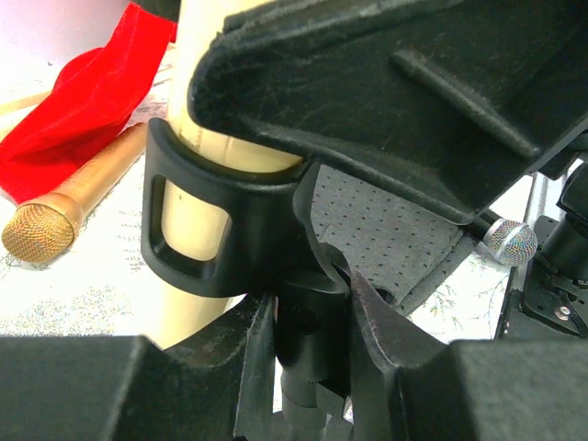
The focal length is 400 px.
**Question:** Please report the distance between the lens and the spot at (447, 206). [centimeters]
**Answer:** Estimated at 9.6 cm.

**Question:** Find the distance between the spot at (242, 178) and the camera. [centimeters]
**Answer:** The camera is 8.7 cm from the spot at (242, 178).

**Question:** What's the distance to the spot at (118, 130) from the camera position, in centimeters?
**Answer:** I'd say 46.9 cm.

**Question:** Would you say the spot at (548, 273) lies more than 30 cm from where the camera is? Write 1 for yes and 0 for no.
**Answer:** 1

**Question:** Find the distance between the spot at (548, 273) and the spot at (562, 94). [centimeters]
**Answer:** Around 40.4 cm.

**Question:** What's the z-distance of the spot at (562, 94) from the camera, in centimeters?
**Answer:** 8.1 cm.

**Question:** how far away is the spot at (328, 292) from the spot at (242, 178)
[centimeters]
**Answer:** ~4.2 cm

